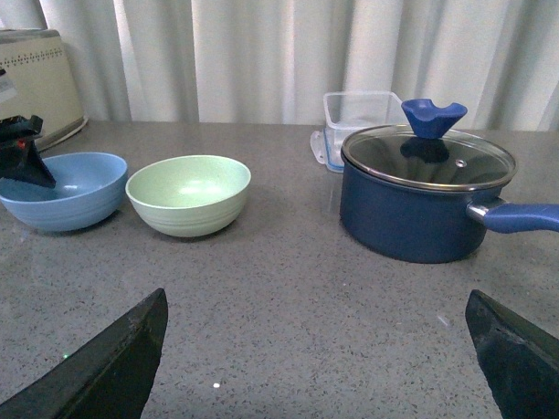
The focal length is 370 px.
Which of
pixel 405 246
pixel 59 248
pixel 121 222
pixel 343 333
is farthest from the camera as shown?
pixel 121 222

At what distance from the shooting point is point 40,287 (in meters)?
0.332

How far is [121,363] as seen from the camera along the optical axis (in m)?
0.075

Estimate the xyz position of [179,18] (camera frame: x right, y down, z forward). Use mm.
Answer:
(-196, -375, 716)

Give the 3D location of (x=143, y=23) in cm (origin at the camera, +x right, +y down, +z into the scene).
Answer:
(-25.4, -35.0, 68.4)

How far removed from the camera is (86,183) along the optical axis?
1.550ft

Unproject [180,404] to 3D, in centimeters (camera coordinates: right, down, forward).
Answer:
(-6.5, 12.8, 23.4)

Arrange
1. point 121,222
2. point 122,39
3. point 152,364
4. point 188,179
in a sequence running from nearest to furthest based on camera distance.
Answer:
1. point 152,364
2. point 121,222
3. point 188,179
4. point 122,39

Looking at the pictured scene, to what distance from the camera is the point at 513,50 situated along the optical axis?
2.333 ft

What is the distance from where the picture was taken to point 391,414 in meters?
0.227

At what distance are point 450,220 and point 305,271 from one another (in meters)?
0.142

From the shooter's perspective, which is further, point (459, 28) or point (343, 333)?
point (459, 28)

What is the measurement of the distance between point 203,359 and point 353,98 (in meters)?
0.600

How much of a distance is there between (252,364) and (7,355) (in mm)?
184

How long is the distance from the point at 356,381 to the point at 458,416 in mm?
66

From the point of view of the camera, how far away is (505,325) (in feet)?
0.272

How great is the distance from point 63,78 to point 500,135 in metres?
0.847

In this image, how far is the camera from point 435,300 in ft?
1.038

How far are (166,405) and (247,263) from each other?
0.510 ft

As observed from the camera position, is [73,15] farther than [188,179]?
Yes

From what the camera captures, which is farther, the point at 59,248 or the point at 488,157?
the point at 59,248

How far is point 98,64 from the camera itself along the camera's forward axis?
29.72 inches

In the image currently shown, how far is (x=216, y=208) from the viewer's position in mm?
360
